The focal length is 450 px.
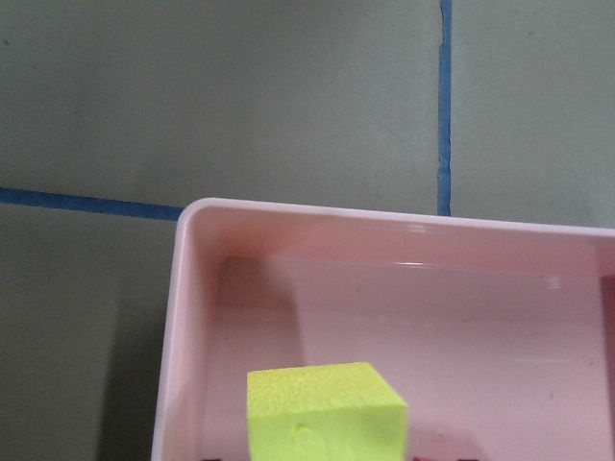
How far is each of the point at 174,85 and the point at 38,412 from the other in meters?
0.232

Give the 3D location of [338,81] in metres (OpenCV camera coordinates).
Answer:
(0.023, -0.116, 0.341)

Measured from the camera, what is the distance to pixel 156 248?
11.76 inches

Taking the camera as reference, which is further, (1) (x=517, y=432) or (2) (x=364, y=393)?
(1) (x=517, y=432)

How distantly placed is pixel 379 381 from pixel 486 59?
0.964ft

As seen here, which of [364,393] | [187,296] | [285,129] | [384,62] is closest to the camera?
[364,393]

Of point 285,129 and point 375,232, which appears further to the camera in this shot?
point 285,129

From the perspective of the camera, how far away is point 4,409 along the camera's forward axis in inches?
10.57

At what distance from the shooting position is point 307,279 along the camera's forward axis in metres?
0.304

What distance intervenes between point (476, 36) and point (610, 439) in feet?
1.046

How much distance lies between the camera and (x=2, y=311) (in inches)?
11.00

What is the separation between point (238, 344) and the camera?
0.290 meters

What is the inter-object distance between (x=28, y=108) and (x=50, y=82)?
2.4cm

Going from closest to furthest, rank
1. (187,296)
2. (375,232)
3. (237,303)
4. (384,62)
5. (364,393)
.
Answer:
(364,393) → (187,296) → (375,232) → (237,303) → (384,62)

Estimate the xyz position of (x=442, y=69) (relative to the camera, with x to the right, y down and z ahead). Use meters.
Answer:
(0.107, -0.130, 0.355)

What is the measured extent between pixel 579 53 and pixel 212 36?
303 millimetres

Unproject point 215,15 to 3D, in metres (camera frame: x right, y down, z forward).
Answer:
(-0.070, -0.165, 0.339)

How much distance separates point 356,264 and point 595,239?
0.465 feet

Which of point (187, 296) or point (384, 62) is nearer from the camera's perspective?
point (187, 296)

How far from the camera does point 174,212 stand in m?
0.304

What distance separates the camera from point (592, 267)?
30.1 centimetres

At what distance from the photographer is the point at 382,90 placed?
0.344 metres

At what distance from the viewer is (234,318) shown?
293 millimetres
